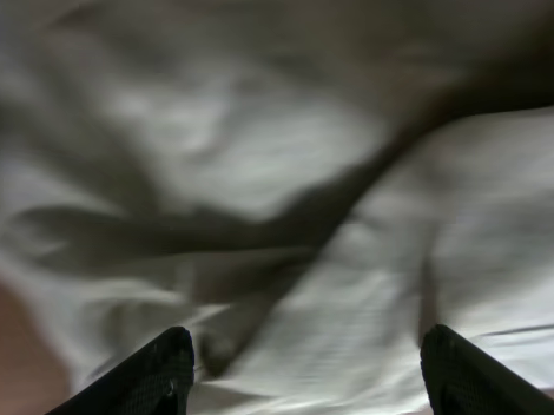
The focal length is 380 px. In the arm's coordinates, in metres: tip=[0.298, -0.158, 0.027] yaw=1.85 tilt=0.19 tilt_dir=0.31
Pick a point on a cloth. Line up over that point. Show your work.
Cloth: at (296, 175)
Spot straight below the gripper: (304, 259)
Error right in the picture ≈ -0.002 m
Error up in the picture ≈ 0.029 m
Picture right, in the arm's axes = (cos(yaw), sin(yaw)) = (cos(1.85), sin(1.85)) = (-0.276, 0.961)
Picture up, in the arm's axes = (-sin(yaw), cos(yaw)) = (-0.961, -0.276)
Move = error right * picture right + error up * picture up = -0.002 * (-0.276, 0.961) + 0.029 * (-0.961, -0.276) = (-0.027, -0.010) m
Goal = tip + move = (0.298, -0.158) + (-0.027, -0.010) = (0.271, -0.168) m
Length of the move = sqrt((-0.027)^2 + (-0.010)^2) = 0.029 m
Lined up to begin with (within 0.02 m)? 0.029 >= 0.02, so no
